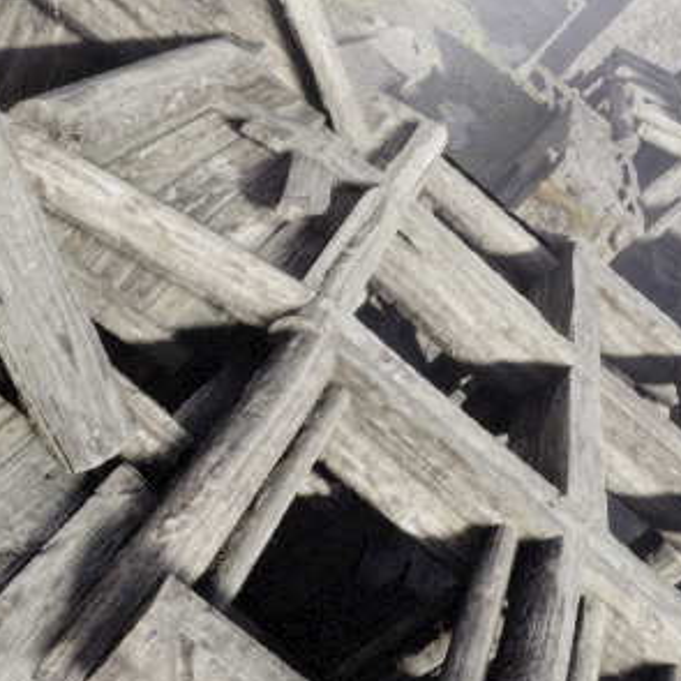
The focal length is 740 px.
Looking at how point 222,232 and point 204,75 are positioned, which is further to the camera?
point 204,75

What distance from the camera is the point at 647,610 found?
208 inches

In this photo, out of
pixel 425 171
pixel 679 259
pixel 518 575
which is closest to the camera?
pixel 518 575

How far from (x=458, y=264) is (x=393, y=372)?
1.96 metres

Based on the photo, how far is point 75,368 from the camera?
3.90m

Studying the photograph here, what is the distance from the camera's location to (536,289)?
8817 millimetres

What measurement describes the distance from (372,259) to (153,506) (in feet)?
8.42

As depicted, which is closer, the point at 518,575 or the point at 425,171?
the point at 518,575

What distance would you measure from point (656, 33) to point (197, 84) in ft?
106

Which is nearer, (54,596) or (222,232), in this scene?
(54,596)

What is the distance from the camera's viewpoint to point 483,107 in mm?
28587

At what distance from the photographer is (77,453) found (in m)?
4.01

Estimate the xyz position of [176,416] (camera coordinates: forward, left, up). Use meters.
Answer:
(4.52, 0.92, -0.39)

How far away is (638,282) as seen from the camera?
21895 mm

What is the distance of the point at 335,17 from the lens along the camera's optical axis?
2653cm

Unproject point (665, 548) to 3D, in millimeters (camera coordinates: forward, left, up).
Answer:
(7640, -3286, -2016)

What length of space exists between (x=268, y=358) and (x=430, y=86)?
24.8 m

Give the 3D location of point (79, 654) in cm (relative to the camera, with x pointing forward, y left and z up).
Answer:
(347, 104, -123)

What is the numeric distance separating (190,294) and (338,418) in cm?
132

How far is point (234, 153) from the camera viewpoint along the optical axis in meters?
6.34

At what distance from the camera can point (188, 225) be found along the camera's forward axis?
16.4 feet

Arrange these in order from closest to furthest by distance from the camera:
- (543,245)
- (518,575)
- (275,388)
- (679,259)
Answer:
1. (275,388)
2. (518,575)
3. (543,245)
4. (679,259)

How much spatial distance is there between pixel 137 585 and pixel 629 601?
11.0ft
